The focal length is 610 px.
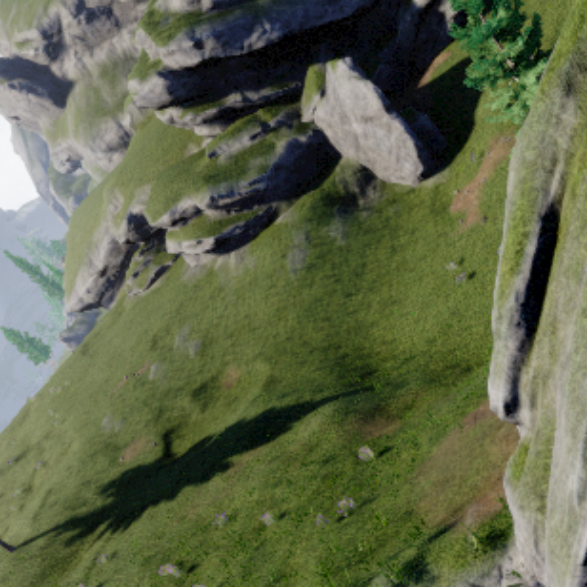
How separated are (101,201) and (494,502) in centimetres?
5407

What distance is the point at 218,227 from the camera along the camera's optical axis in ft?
147

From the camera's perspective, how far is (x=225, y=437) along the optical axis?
105 ft

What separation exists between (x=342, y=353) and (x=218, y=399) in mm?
8503

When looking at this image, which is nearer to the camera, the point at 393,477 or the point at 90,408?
the point at 393,477

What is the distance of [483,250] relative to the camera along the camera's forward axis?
1233 inches

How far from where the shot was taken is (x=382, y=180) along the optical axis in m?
42.2

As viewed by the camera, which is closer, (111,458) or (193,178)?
(111,458)

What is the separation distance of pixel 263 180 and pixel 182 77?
10.0 m

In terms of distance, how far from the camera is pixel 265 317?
129 ft

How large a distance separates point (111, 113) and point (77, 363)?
101 feet

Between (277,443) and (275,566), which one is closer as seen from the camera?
(275,566)

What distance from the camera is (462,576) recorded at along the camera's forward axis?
1287 centimetres

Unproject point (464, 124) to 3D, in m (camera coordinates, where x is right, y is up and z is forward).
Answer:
(10.43, 10.33, 38.32)

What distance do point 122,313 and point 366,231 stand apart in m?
26.0

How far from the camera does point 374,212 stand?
133ft

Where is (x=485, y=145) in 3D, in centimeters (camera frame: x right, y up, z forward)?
(1104, 851, 3608)

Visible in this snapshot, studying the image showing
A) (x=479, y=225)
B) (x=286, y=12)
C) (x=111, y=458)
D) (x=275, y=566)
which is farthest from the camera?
(x=286, y=12)

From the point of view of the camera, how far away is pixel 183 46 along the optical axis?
140 feet

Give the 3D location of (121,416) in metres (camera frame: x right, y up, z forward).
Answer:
(-11.74, -8.35, 40.66)

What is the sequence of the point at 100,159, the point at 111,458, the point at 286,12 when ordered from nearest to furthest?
the point at 111,458
the point at 286,12
the point at 100,159

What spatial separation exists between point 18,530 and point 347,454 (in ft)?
82.4

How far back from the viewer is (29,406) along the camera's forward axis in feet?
180
